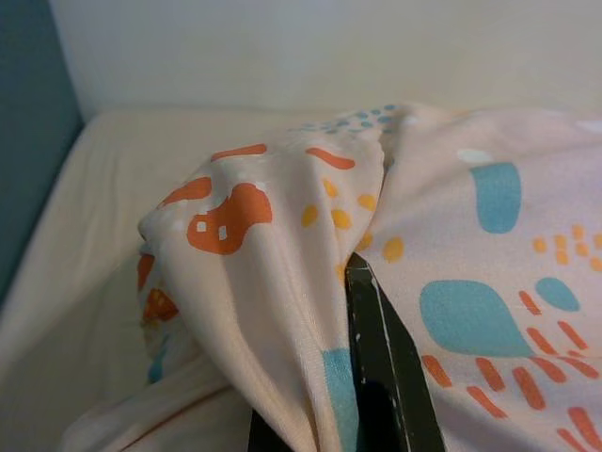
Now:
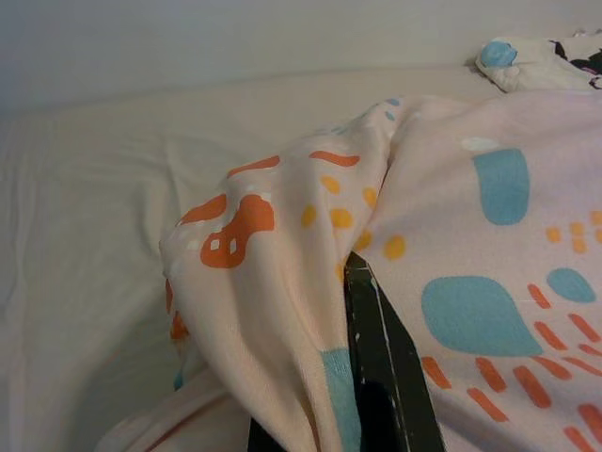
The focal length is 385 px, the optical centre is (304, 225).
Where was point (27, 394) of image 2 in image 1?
[97, 352]
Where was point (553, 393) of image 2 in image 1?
moved
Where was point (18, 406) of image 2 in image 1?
[86, 362]
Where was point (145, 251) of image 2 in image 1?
hidden
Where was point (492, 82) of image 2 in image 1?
hidden
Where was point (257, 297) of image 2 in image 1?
moved
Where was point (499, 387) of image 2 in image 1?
moved
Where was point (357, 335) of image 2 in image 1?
on the gripper
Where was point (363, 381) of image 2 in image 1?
on the gripper
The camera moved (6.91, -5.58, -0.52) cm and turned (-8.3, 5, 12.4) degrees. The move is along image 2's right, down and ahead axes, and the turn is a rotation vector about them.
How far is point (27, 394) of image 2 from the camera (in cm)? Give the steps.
Match in image 1: (97, 352)
Lens distortion: small
With the camera's turn undone = (97, 352) rotated by (8.3, -5, -12.4) degrees = (89, 342)
Parallax in x = 89 - 27 = 62 px
Pixels from centre = 89 - 304 = -215 px
Depth = (focal length * move right - pixels from centre * move ahead) / parallax = (385 * 6.91 - (-215) * (-0.52)) / 62 = (2660.35 - 111.8) / 62 = 2548.55 / 62 = 41.1 cm
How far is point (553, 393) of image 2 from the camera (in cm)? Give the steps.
Match in image 1: it moved, so can't triangulate
Depth ~ 8.8 cm
